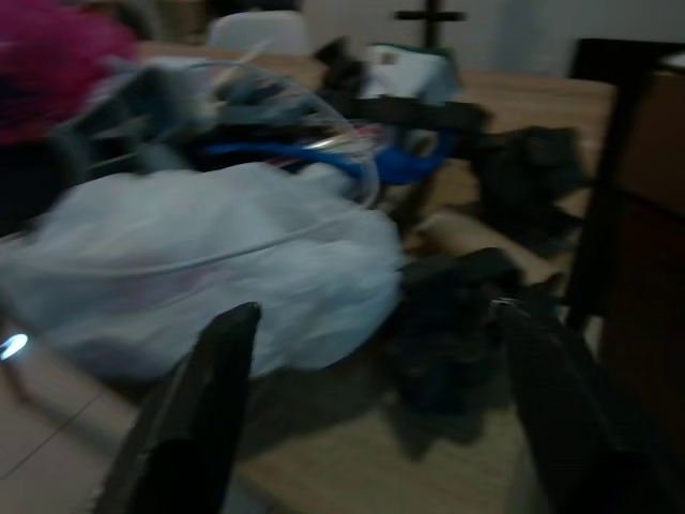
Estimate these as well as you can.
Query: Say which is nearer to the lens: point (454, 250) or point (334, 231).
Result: Between point (454, 250) and point (334, 231), the one closer to the camera is point (334, 231).
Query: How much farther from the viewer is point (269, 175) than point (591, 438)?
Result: The extra depth of point (269, 175) over point (591, 438) is 13.9 centimeters.
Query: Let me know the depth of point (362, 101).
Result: The camera is separated from point (362, 101) by 33.2 centimeters.
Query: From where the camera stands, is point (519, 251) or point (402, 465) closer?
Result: Of point (519, 251) and point (402, 465), the lower depth value goes to point (402, 465).
